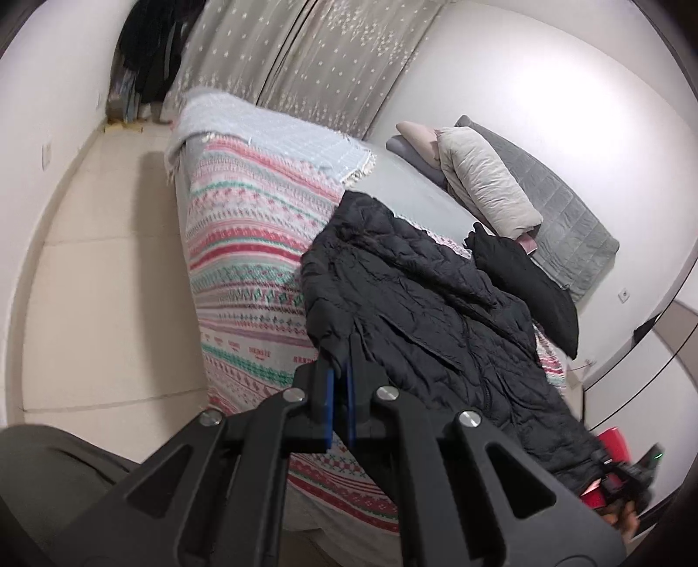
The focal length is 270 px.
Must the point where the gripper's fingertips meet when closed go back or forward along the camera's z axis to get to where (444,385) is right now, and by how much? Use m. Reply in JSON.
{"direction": "forward", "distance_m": 0.136}

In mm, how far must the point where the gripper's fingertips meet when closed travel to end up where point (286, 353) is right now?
149

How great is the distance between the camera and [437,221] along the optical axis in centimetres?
90.9

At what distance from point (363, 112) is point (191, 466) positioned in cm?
292.9

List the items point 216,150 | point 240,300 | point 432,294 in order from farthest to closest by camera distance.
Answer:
point 216,150, point 432,294, point 240,300

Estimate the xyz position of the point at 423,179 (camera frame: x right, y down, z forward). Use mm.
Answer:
(520, -593, 1530)

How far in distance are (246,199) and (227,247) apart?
9.7 centimetres

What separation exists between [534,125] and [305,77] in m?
1.99

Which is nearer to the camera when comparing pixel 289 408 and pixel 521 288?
pixel 289 408

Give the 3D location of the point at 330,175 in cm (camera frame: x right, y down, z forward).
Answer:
(-2.4, -27.6, 70.7)

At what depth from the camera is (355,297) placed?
30.9 cm

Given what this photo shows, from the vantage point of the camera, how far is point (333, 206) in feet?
1.79

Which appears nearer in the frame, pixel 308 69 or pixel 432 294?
pixel 432 294

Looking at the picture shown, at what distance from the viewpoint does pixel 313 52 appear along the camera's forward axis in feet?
5.46

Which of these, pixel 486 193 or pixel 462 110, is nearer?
pixel 486 193

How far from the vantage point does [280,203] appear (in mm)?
424

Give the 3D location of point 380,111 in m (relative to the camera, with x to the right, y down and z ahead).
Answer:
(0.441, -1.778, 2.489)

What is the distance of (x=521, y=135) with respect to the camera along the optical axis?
160.6 cm

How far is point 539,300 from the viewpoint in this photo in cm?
66.9

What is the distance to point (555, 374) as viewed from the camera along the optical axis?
1.679 ft

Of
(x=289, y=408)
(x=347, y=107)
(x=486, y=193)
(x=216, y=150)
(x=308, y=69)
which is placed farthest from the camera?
(x=347, y=107)

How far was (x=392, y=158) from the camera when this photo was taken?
158.2 centimetres

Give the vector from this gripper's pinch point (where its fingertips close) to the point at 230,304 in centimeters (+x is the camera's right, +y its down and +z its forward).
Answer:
(-13.4, 0.1, 18.1)

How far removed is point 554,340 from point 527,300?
0.22 m

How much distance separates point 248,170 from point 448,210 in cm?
98.7

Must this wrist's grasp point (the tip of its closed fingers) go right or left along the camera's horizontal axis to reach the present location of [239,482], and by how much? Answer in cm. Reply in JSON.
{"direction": "left", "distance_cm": 2.2}

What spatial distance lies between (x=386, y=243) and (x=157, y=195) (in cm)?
105.9
